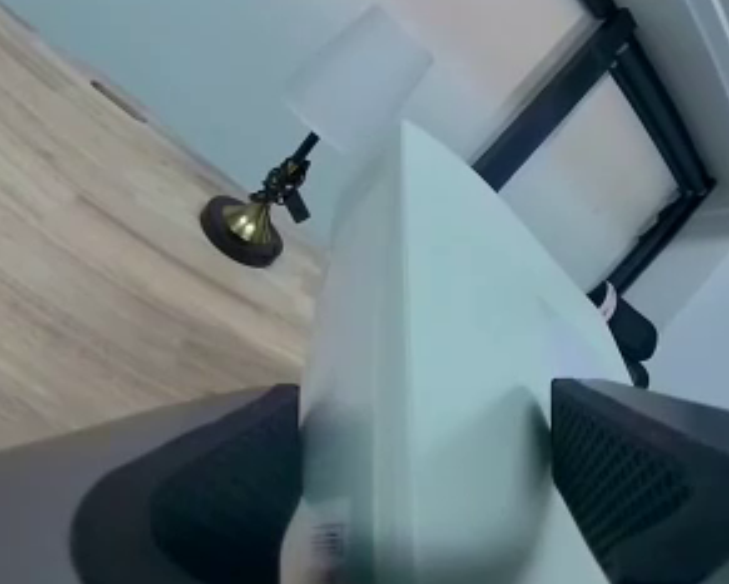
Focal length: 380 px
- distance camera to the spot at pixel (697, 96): 0.808 metres.
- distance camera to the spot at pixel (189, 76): 0.847 metres.
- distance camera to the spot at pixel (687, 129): 1.003 metres.
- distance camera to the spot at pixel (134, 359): 0.306 metres.
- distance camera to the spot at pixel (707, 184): 1.141 metres.
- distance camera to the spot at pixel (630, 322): 1.175 metres.
